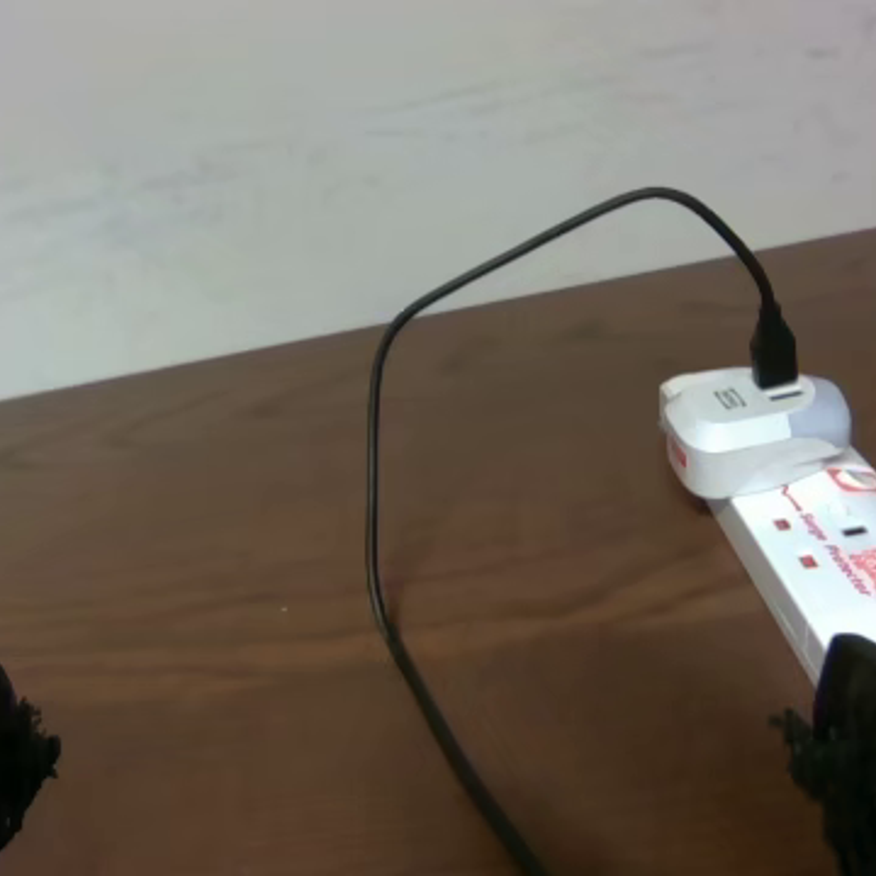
Sliding the white adapter at column 753, row 436 straight sideways out of the frame, which way is the longer trip, right or left?
left
For the slowest grab of the white adapter at column 753, row 436, should the gripper parked at the left or right edge of the picture be used?
left
